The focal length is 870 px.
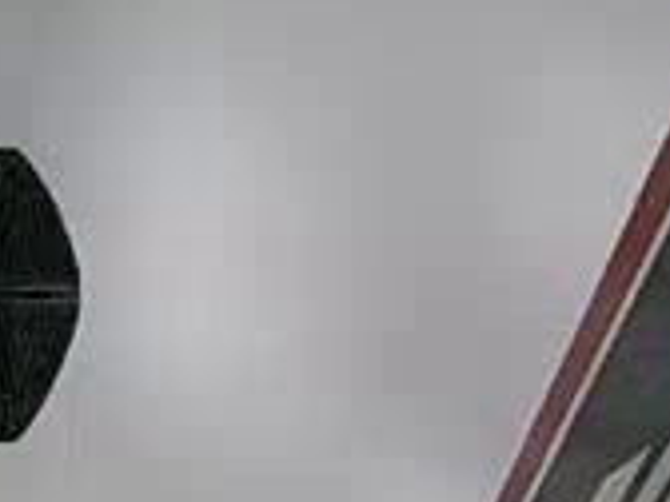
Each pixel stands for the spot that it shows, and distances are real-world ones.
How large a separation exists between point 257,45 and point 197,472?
0.20 meters

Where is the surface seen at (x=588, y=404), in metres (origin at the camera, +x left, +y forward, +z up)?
(-1.057, 3.537, -0.643)

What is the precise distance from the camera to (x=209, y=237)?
0.31 meters

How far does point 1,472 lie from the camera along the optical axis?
0.995ft

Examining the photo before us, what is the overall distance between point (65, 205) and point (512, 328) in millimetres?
346

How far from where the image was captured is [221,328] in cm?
34.6

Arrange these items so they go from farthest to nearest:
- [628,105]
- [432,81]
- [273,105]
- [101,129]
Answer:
[628,105], [432,81], [273,105], [101,129]

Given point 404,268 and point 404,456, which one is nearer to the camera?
point 404,268

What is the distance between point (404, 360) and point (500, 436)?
0.20 metres

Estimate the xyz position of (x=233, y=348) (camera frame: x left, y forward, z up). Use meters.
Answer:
(0.042, 0.356, -0.041)

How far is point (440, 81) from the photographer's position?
14.15 inches

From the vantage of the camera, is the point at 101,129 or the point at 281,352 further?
the point at 281,352

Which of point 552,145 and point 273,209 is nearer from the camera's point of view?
point 273,209

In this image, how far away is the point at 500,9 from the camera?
0.36 meters

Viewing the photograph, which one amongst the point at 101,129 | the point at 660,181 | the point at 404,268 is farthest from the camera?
the point at 660,181

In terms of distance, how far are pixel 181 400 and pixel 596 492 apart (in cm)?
440.8

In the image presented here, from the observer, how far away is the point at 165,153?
281 millimetres

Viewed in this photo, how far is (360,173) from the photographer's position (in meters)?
0.35

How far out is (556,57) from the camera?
410 millimetres

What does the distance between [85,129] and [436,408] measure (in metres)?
0.33

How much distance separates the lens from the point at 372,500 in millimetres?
534

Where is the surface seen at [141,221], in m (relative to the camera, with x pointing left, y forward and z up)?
(0.063, 0.288, 0.009)

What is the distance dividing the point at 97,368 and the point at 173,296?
3.7 centimetres
